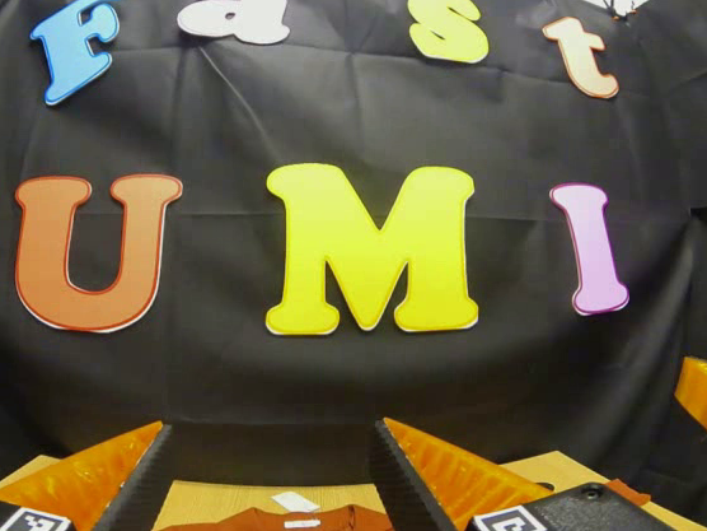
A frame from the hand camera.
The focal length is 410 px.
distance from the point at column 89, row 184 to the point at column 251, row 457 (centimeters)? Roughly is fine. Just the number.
61
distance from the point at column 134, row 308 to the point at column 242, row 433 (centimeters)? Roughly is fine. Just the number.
30
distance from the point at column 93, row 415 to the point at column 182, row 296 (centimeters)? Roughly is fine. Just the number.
31
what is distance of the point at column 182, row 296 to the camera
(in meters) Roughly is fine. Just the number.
0.59
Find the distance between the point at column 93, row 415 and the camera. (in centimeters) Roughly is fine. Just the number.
56
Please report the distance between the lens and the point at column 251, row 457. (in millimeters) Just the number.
613
